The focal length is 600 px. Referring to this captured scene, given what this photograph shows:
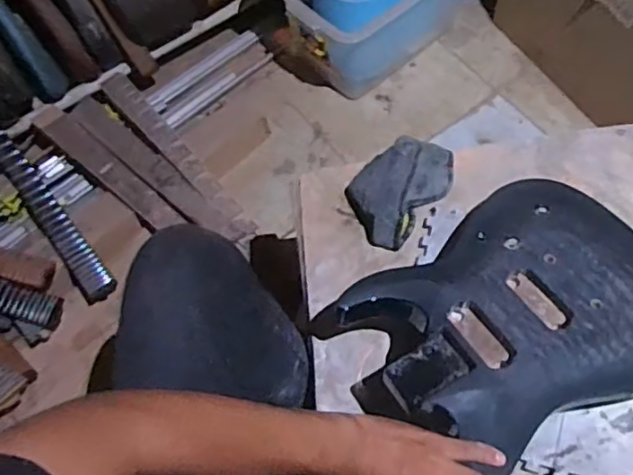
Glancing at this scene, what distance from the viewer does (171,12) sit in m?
1.326

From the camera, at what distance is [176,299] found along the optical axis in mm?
584

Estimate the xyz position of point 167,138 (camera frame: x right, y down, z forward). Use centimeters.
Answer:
(-31.1, -20.8, 127.2)

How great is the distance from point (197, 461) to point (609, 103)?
3.782ft

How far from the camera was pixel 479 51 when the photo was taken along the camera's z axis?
1472mm

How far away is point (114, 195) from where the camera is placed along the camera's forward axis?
122.5cm

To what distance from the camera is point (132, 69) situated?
1368mm

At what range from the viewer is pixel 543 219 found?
2.420 ft

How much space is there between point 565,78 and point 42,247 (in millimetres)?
1186

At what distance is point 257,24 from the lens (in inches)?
58.53

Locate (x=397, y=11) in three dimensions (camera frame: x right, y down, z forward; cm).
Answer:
(17.3, -48.2, 127.2)

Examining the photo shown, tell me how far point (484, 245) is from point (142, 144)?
0.826 m

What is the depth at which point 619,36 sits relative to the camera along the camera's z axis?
1143 millimetres

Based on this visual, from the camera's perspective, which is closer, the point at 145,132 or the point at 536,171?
the point at 536,171

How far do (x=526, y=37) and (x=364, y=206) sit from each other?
84.4cm

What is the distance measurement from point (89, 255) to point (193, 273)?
0.706 m

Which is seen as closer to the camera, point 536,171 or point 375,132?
point 536,171

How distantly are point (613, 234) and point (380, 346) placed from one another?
12.56 inches

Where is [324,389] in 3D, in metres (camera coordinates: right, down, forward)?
(0.011, 0.184, 0.737)

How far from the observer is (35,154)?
1354 mm
